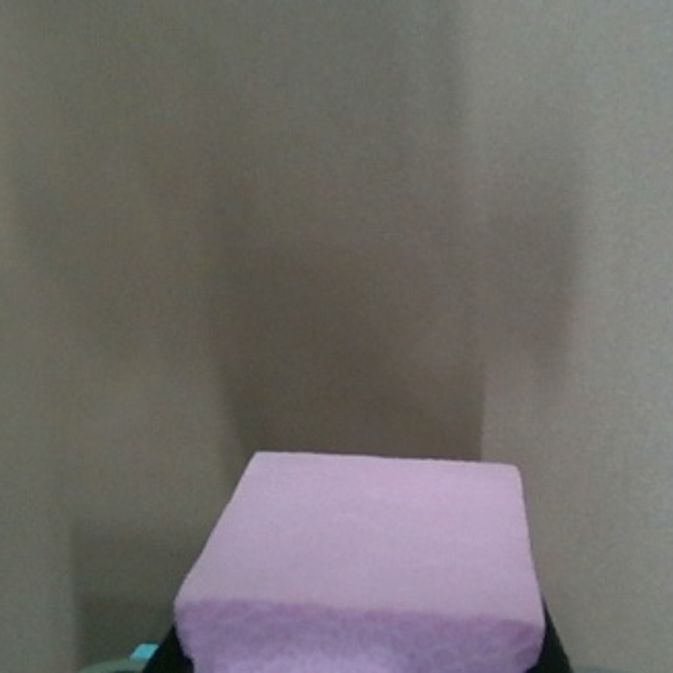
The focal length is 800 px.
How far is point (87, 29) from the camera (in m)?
0.205
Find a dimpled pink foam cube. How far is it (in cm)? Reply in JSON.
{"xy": [362, 612], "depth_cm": 13.3}
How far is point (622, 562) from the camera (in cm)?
21.6
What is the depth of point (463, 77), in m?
0.195
